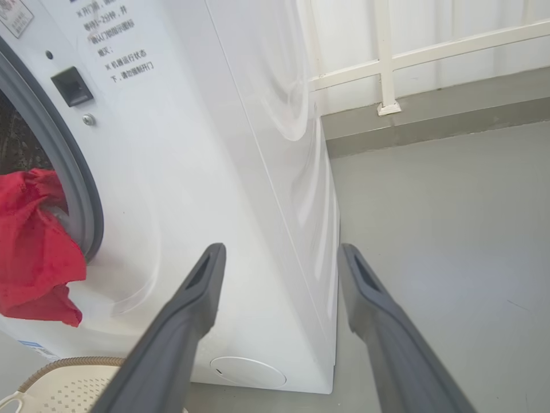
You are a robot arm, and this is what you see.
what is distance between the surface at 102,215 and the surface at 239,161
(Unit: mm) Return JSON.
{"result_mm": 148}

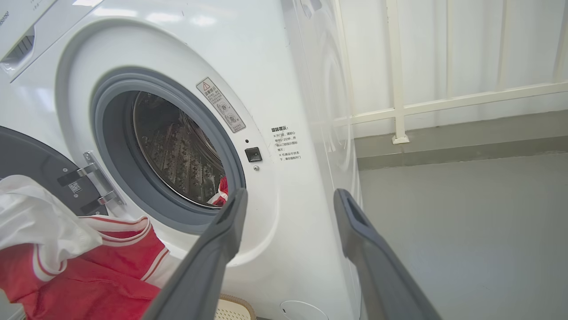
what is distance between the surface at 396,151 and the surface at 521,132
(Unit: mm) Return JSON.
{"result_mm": 424}

